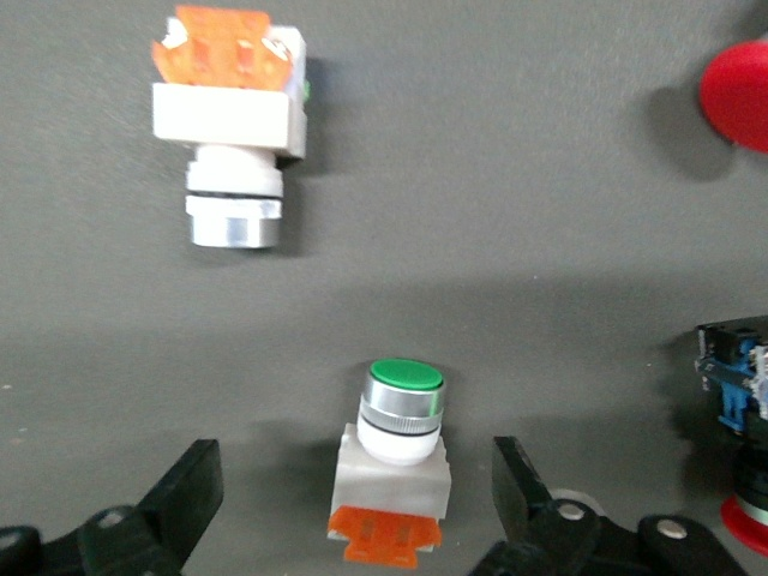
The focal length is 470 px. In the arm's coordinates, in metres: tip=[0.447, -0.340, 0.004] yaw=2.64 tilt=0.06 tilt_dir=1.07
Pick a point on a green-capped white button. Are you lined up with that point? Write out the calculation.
Green-capped white button: pixel (402, 444)
Going straight down, the gripper lands at: (358, 468)
Error right in the picture ≈ 0.015 m
Error up in the picture ≈ 0.016 m
Picture right, in the arm's axes = (cos(yaw), sin(yaw)) = (cos(2.64), sin(2.64)) = (-0.877, 0.481)
Picture up, in the arm's axes = (-sin(yaw), cos(yaw)) = (-0.481, -0.877)
Move = error right * picture right + error up * picture up = 0.015 * (-0.877, 0.481) + 0.016 * (-0.481, -0.877) = (-0.021, -0.007) m
Target = tip + move = (0.447, -0.340) + (-0.021, -0.007) = (0.426, -0.347) m
Distance to move = sqrt((-0.021)^2 + (-0.007)^2) = 0.022 m
Lined up (within 0.02 m)? 0.022 >= 0.02, so no
